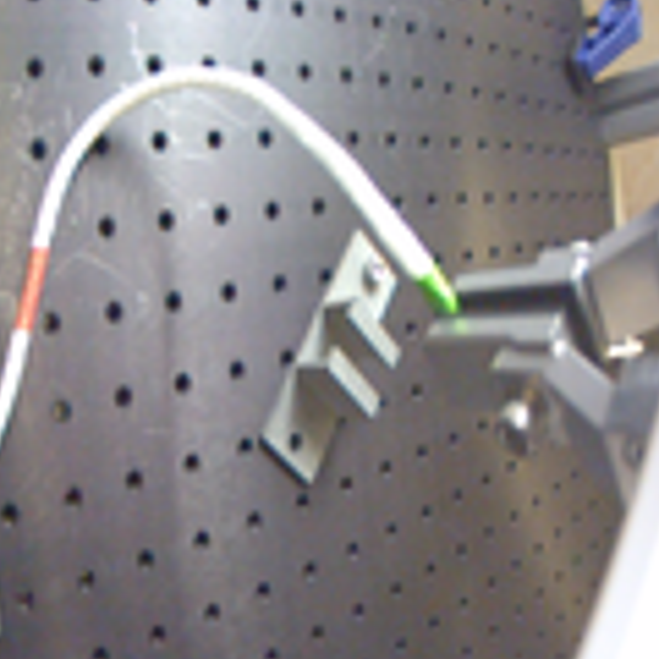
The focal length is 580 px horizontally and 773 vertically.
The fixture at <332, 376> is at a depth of 235 millimetres.
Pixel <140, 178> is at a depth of 217 millimetres.
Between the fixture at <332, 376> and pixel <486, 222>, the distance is 148 millimetres.
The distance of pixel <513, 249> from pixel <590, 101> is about 153 millimetres.
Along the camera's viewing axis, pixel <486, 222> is 333 millimetres out.
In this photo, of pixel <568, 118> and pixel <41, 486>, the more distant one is pixel <568, 118>.
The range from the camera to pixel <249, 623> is 238 millimetres.
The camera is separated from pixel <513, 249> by 349 millimetres.
